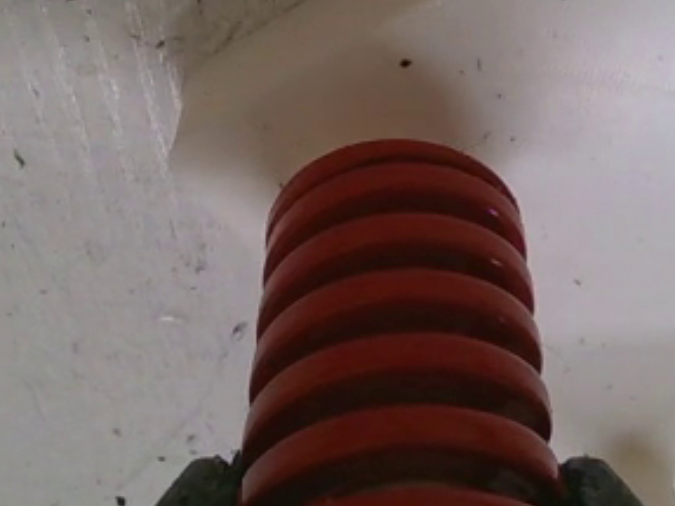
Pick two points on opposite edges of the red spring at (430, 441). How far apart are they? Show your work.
Real span: about 2.7 cm
Opposite edges: (245, 441), (546, 441)
Span in pixels = 546 - 245 = 301 px
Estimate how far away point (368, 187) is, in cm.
9.6
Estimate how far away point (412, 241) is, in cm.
9.1
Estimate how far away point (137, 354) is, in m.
0.155
